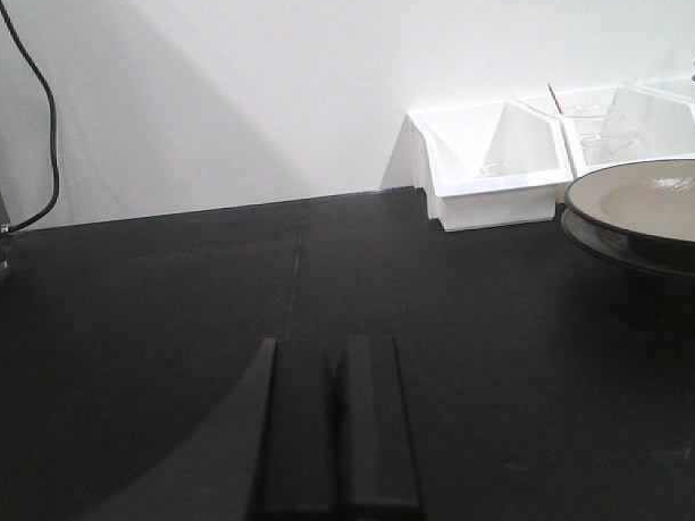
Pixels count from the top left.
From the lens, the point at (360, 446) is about 8 centimeters away.
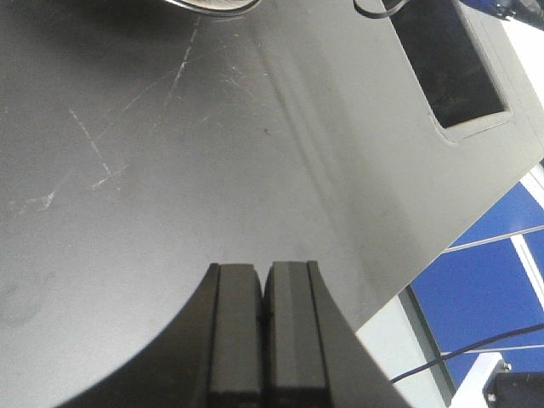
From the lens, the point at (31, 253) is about 22 centimeters away.
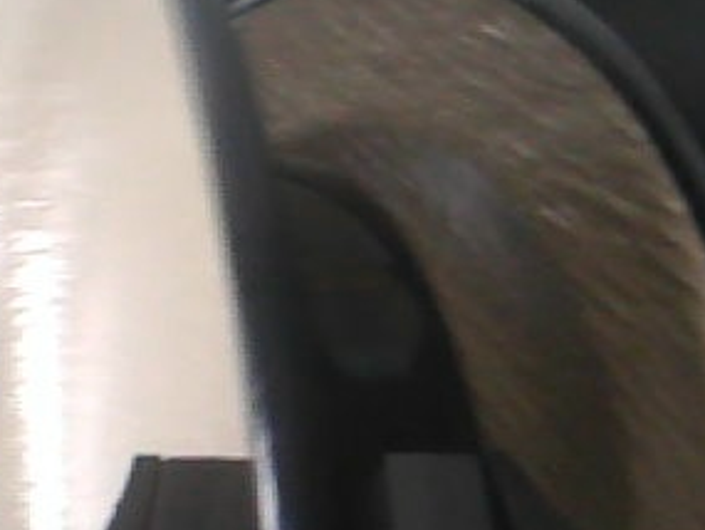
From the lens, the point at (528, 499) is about 10 centimeters away.
